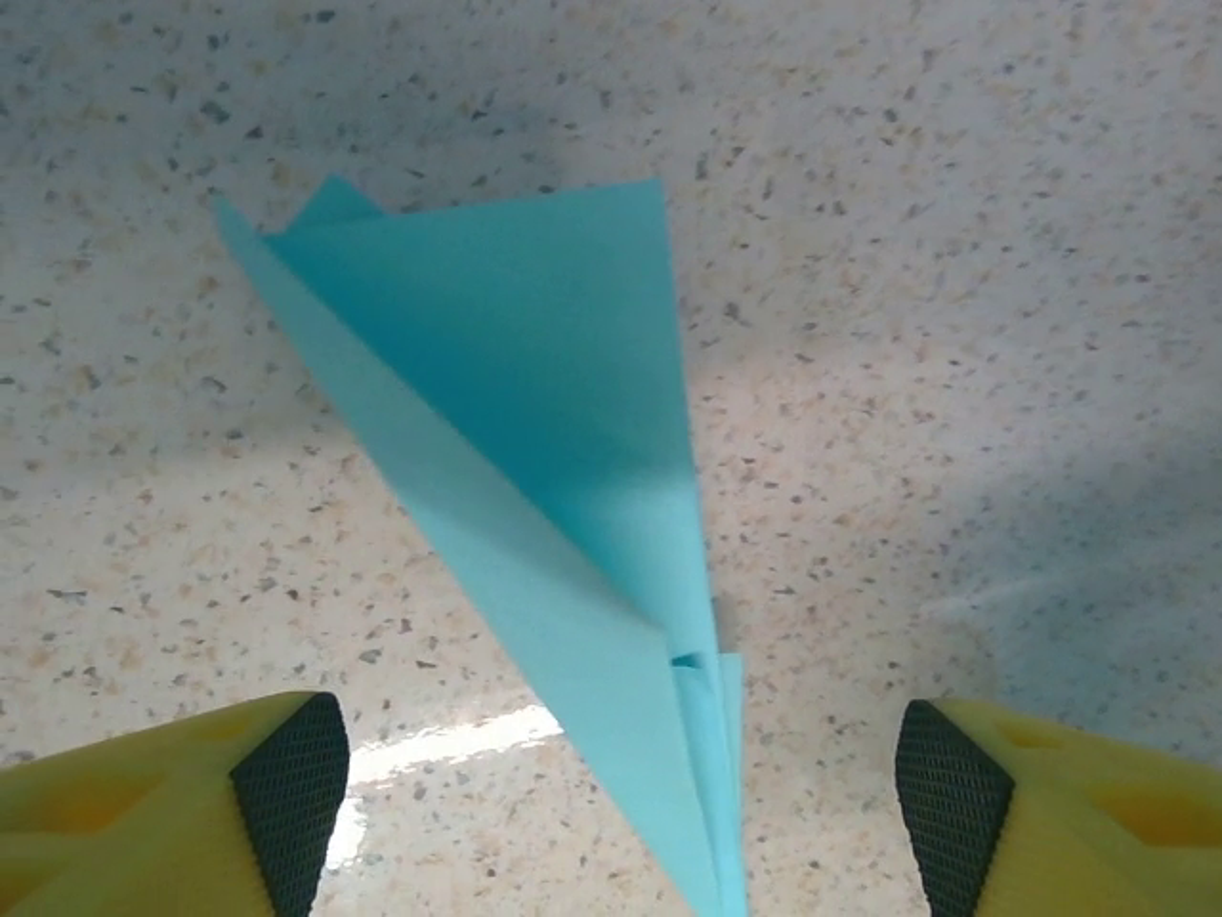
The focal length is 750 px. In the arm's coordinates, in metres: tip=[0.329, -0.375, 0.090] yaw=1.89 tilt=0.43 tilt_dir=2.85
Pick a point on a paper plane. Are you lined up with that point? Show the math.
Paper plane: at (535, 478)
Going straight down, the gripper lands at: (538, 577)
Error right in the picture: about 0.001 m
Error up in the picture: about 0.021 m
Picture right, in the arm's axes = (cos(yaw), sin(yaw)) = (cos(1.89), sin(1.89)) = (-0.314, 0.949)
Picture up, in the arm's axes = (-sin(yaw), cos(yaw)) = (-0.949, -0.314)
Move = error right * picture right + error up * picture up = 0.001 * (-0.314, 0.949) + 0.021 * (-0.949, -0.314) = (-0.020, -0.006) m
Goal = tip + move = (0.329, -0.375) + (-0.020, -0.006) = (0.309, -0.381) m
Length of the move = sqrt((-0.020)^2 + (-0.006)^2) = 0.021 m
Lined up (within 0.02 m)? 0.021 >= 0.02, so no
